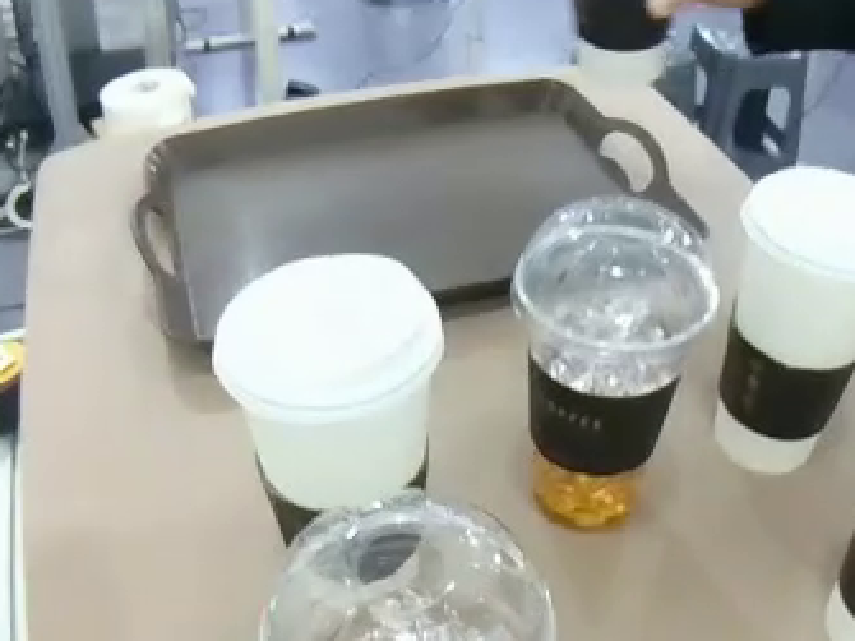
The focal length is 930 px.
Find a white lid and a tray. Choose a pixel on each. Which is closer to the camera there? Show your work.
White lid: at (327, 333), depth ≈ 33.5 cm
Tray: at (442, 180), depth ≈ 72.4 cm
Compare the depths: 33.5 < 72.4
Answer: white lid
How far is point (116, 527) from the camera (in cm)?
46.4
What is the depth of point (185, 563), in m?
0.454
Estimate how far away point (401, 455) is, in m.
0.370
